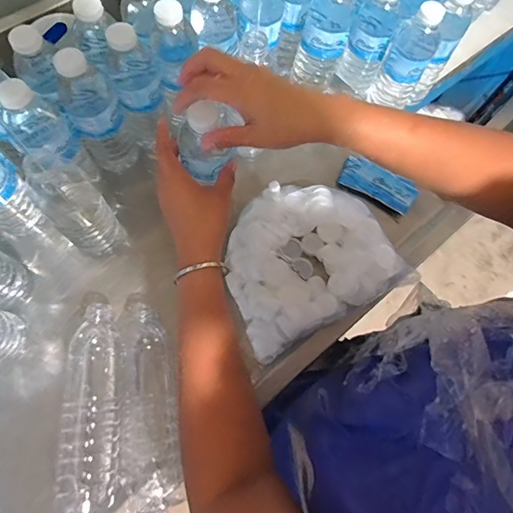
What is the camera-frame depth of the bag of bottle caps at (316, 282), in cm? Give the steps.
Edges: (232, 298), (372, 214)
Real size across the view ~ 21.4 cm
Apparent size = sqrt((372 - 232)**2 + (298 - 214)**2) = 163 px
Focal length ~ 410 px
Depth = focal length * real size / apparent size = 410 * 21.4 / 163 = 53.8 cm
